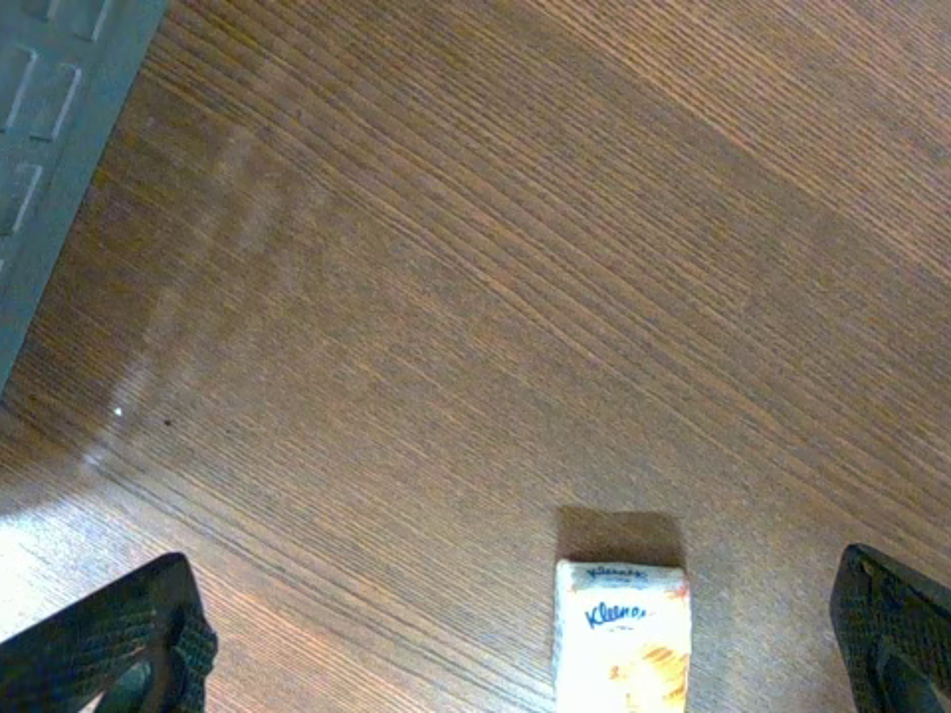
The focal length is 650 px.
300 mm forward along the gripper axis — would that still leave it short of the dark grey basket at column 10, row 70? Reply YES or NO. NO
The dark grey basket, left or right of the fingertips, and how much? left: 155 mm
